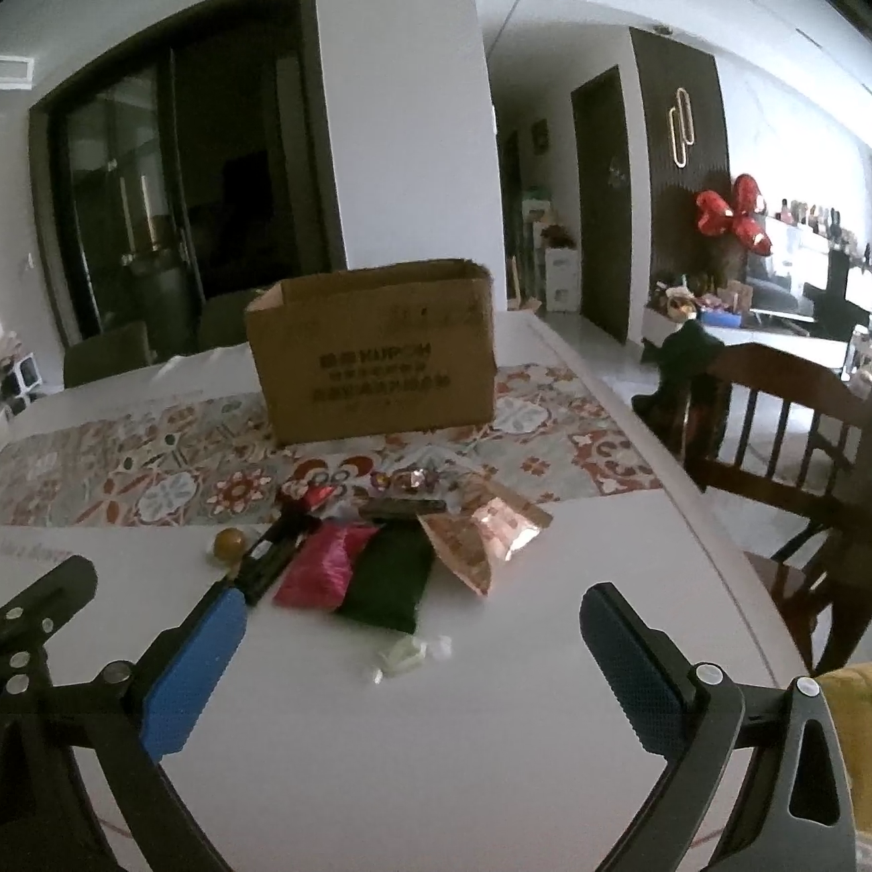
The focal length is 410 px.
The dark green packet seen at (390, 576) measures 48 mm across.
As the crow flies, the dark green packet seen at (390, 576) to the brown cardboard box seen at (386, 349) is 207 mm.
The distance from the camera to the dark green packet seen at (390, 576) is 251 mm.
